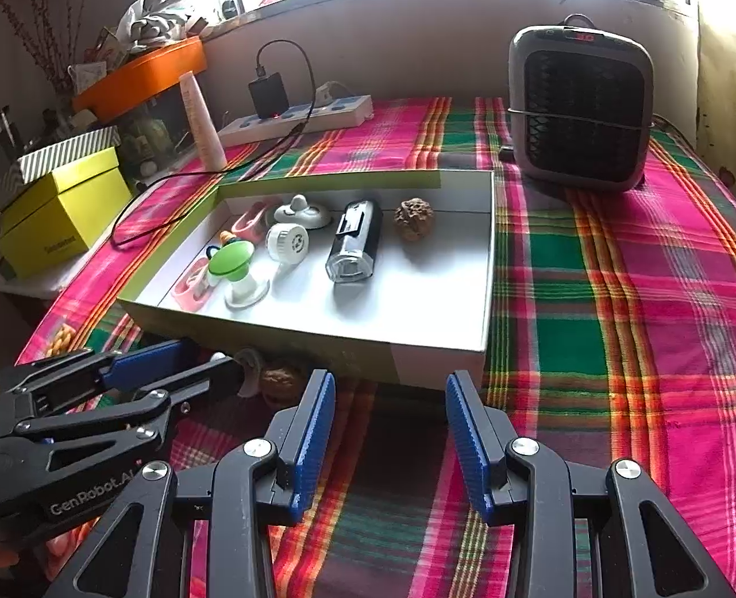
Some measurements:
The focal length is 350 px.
Query: Depth to the shallow green-and-white box near (446, 354), please. Answer in mm. Leave out the unit.
Result: 135
Query: Depth to the grey heater near (579, 105), please. Answer in mm. Leave out the unit.
Result: 194
Query: Depth to the spot at (230, 188), please. Answer in mm. Leave out the unit.
Result: 293
Query: Depth to the spot at (614, 164), please. Answer in mm. Leave out the unit.
Result: 207
Query: Depth to the spot at (458, 467), please. Answer in mm. Leave out the unit.
Result: 132
